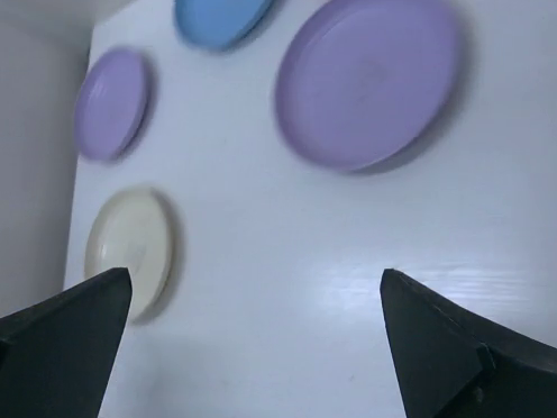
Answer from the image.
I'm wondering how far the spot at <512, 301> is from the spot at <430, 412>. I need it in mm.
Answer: 282mm
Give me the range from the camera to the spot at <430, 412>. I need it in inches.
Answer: Roughly 4.0in.
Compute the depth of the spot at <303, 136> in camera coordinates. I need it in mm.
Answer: 487mm, roughly.
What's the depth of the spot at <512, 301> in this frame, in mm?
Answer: Estimated at 342mm.
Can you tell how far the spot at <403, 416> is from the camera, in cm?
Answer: Roughly 37.4cm from the viewpoint.
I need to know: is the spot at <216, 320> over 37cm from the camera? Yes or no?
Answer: yes
